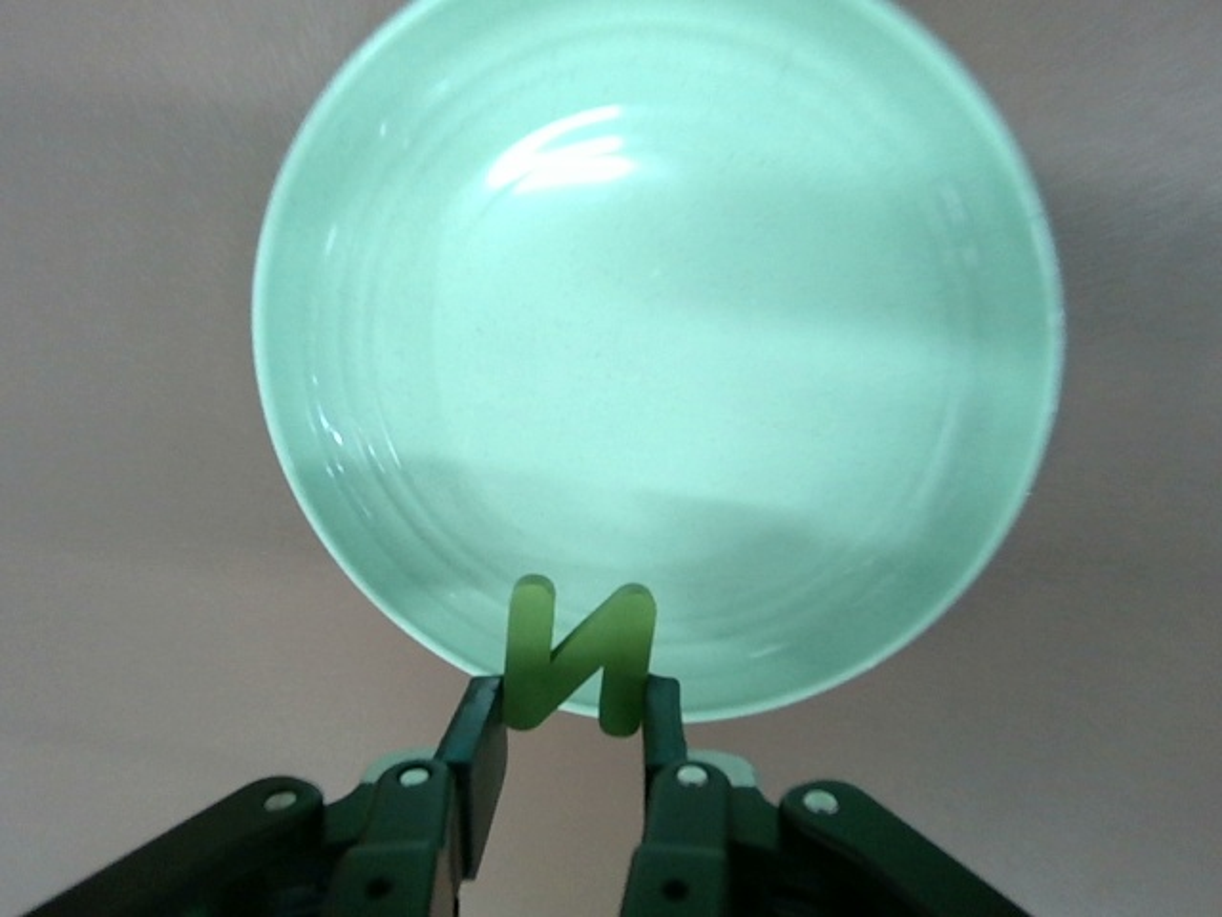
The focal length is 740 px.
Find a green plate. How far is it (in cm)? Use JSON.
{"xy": [289, 383], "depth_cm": 20.1}
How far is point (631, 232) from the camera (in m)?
0.193
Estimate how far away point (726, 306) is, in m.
0.196
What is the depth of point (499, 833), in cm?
28.8
